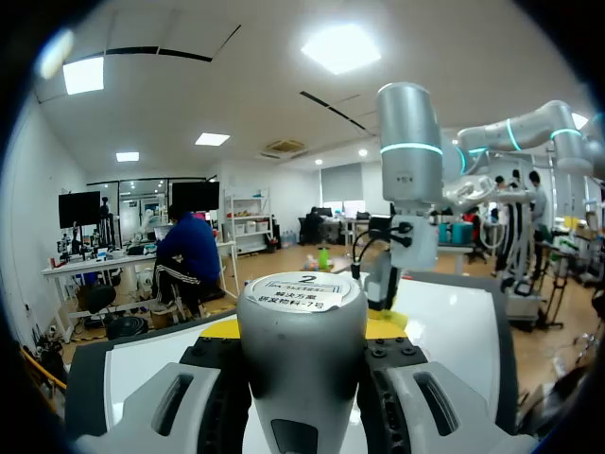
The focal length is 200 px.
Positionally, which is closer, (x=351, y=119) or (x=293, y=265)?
(x=351, y=119)

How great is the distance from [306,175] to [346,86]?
163.37 inches

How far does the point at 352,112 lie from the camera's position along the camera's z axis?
274.5 cm

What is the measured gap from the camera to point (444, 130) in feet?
9.110

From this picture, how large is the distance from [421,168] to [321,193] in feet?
19.947

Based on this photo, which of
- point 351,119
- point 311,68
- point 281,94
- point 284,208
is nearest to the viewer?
point 311,68

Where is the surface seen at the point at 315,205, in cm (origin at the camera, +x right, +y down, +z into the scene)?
(24.7, -89.3, 625.7)

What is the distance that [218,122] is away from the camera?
2.731 m

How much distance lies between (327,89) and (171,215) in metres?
2.363

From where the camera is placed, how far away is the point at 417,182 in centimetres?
22.5

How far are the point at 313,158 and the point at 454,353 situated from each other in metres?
5.381

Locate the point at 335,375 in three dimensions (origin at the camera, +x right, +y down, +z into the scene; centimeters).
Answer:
(1.0, 5.3, 6.2)

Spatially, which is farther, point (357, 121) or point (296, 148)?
point (296, 148)

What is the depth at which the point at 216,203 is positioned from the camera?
230.9 centimetres

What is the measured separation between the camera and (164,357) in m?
0.261

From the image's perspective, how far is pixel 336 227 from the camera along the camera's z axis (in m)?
5.674

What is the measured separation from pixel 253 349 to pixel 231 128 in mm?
3790

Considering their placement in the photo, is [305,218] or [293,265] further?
[305,218]

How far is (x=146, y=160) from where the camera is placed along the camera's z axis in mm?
3434

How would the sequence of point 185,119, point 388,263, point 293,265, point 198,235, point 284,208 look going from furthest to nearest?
1. point 284,208
2. point 293,265
3. point 185,119
4. point 198,235
5. point 388,263

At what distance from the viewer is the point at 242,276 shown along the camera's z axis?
321.7 cm

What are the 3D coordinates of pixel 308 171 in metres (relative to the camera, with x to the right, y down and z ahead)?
(0.040, -1.996, 6.189)

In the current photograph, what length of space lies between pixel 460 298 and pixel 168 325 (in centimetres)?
225.6
